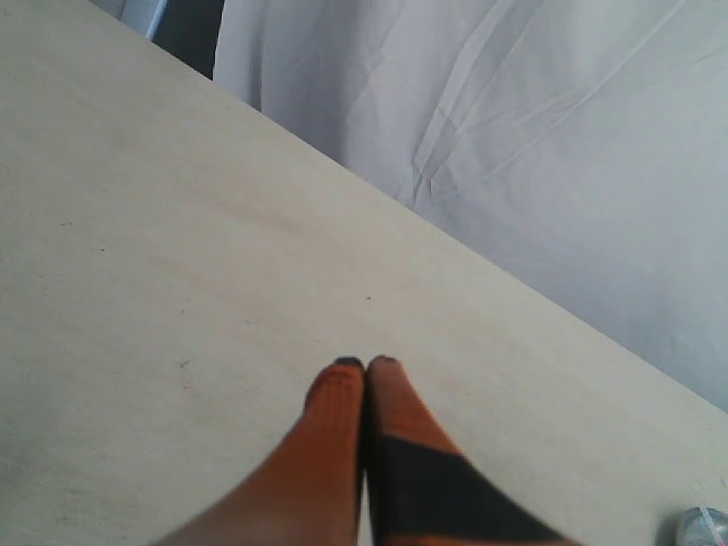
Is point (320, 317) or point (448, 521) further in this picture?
point (320, 317)

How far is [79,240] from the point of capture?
0.361 meters

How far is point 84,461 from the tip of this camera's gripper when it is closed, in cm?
20.5

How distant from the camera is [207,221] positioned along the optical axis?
451 millimetres

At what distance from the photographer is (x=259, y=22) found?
0.807 meters

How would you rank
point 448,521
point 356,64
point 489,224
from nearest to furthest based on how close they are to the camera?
point 448,521
point 356,64
point 489,224

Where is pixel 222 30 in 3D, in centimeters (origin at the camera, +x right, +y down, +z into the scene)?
(-19.6, -30.4, 78.7)

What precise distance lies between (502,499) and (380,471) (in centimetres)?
2.0

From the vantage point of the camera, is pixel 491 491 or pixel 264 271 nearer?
pixel 491 491

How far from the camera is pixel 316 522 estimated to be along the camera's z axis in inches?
2.43

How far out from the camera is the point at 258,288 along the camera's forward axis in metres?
0.423

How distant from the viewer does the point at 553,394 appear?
55.8 centimetres

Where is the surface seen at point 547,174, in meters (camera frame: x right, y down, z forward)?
(0.269, -0.106, 0.818)

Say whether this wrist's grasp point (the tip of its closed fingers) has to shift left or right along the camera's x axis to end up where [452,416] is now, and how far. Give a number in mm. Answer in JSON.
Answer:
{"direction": "right", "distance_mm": 68}

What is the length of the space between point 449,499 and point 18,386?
27.1cm

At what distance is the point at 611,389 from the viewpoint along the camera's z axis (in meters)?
0.645

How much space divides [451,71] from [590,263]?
37.5 centimetres

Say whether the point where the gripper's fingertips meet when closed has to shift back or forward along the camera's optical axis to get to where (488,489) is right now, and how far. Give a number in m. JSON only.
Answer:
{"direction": "back", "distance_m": 0.048}

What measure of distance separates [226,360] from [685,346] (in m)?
0.848

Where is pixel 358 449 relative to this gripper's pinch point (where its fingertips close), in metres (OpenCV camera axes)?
(-0.002, 0.001, -0.030)

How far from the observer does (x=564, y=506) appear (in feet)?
1.422

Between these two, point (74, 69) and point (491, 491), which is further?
point (74, 69)

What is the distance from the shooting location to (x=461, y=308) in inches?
22.95

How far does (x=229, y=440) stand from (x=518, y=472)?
236 millimetres

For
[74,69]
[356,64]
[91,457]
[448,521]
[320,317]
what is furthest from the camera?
[356,64]

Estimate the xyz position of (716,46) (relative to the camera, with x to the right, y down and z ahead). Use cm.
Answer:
(44.1, -25.2, 70.6)

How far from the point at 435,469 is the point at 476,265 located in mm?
633
